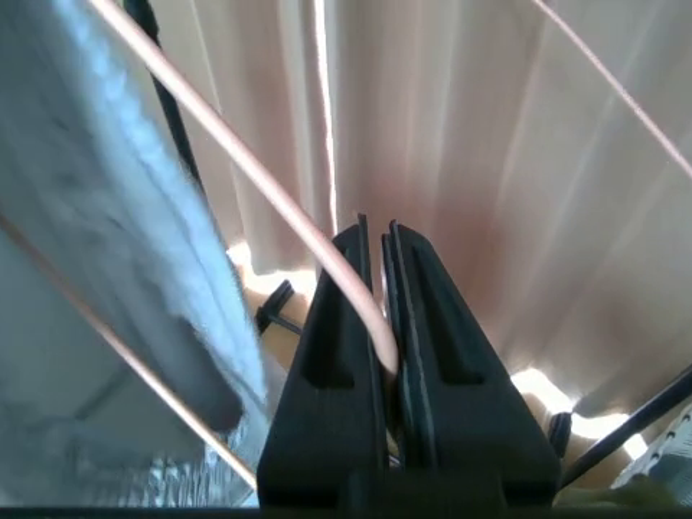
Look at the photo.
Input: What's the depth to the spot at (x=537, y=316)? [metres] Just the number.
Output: 0.936
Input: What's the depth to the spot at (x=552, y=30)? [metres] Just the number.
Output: 0.534
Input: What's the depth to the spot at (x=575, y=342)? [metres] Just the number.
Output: 0.929
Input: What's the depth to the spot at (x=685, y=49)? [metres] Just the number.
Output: 0.502
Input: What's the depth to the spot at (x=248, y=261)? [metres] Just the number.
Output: 1.250
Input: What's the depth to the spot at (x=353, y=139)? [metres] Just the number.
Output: 0.779
